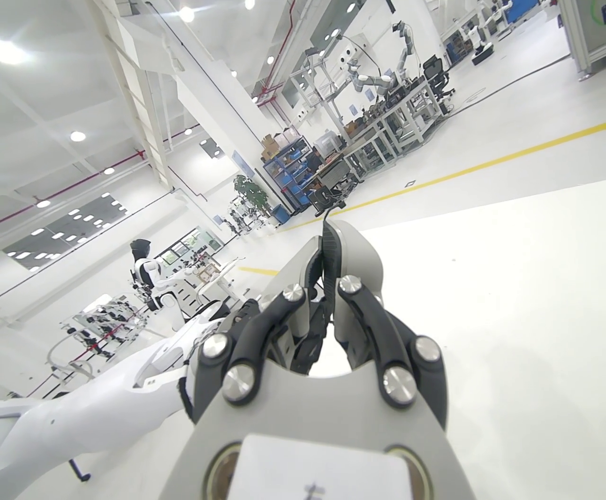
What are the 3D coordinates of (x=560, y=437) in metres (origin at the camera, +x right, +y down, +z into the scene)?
(0.218, 0.186, 0.189)

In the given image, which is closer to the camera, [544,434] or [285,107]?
[544,434]

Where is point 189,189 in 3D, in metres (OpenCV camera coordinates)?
(-4.212, -1.427, 6.719)

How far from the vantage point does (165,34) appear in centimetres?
410.7

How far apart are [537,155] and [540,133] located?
394 mm

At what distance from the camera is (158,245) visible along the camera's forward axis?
6130mm

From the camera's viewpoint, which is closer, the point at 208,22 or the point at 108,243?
the point at 208,22

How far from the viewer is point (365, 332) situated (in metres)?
0.08

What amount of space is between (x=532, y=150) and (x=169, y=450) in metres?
3.71

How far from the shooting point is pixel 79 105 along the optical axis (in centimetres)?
463.1

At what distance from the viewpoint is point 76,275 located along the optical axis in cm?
528.3

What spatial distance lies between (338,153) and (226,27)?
3891 mm

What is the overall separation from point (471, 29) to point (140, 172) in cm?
974.5

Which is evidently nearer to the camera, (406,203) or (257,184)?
(406,203)

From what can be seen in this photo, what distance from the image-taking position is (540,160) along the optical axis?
1622 millimetres

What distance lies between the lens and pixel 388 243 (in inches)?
25.11

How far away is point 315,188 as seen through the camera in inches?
186.43
